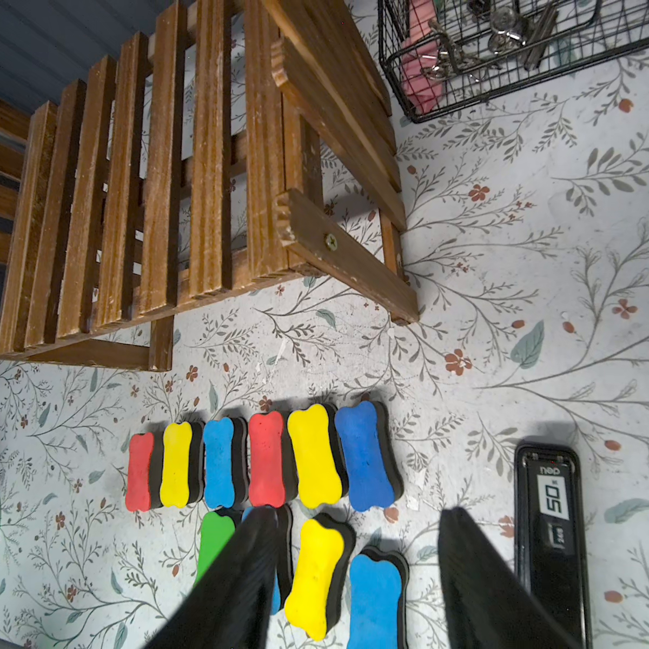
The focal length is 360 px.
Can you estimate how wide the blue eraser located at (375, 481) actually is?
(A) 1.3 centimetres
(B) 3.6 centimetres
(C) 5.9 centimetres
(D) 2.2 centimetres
(B)
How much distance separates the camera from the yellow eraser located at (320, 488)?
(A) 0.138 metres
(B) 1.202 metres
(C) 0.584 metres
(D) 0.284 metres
(D)
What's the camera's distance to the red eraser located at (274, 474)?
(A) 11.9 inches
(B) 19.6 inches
(A)
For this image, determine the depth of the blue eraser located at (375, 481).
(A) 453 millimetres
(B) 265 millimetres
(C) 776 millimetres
(B)
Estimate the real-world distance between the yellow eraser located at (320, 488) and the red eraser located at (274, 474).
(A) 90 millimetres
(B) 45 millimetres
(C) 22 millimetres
(B)
